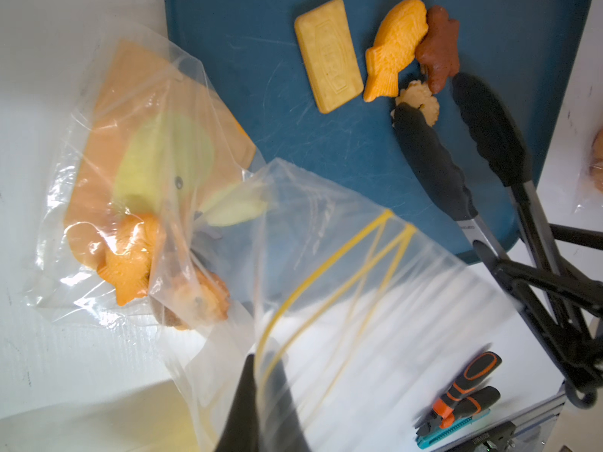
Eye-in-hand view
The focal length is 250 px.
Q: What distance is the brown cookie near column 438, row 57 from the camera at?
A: 7.4 in
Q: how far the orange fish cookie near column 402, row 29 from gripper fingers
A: 8.5 in
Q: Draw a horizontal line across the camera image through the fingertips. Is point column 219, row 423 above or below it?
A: below
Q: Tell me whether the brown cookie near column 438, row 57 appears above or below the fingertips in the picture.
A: above
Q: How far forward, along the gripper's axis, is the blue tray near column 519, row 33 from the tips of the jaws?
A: 8.3 in
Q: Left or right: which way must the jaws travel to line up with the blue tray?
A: right
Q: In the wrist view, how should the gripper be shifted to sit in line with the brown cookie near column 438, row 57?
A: right 5.1 in, then up 4.2 in
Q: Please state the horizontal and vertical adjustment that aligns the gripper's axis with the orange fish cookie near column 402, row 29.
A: right 3.8 in, then up 4.8 in
